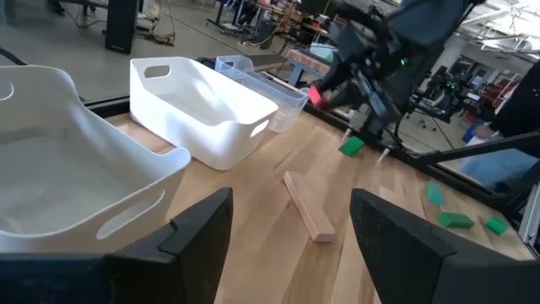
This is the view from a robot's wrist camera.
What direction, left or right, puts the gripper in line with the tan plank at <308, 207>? Right.
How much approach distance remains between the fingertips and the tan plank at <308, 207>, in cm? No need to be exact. 22 cm.
